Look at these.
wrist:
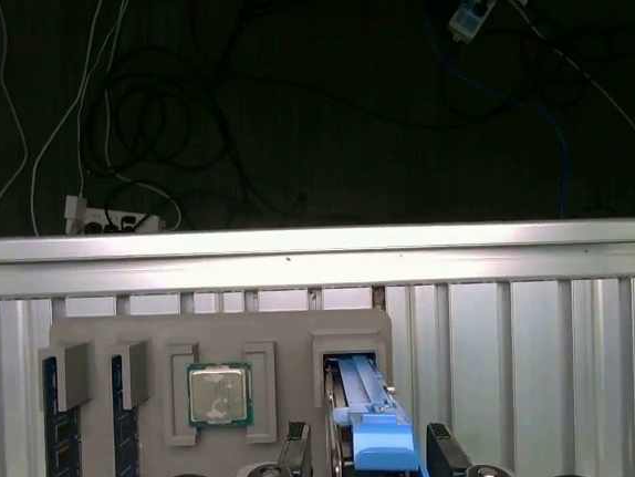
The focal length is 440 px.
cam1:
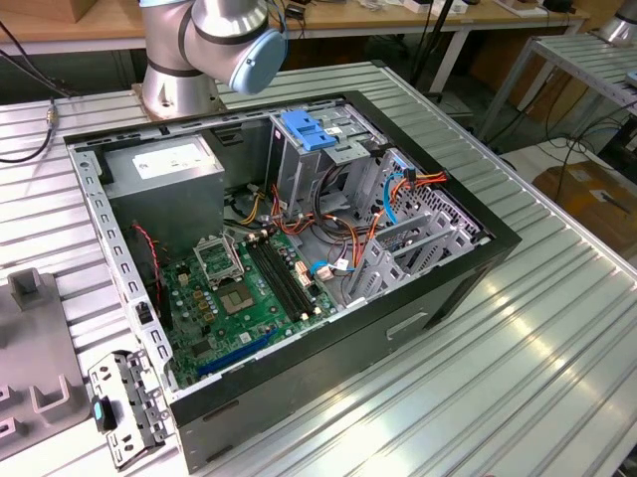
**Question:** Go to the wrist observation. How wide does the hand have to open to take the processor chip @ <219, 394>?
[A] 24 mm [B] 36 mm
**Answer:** B

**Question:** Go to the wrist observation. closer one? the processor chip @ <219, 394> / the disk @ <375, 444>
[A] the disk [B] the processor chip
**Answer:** A

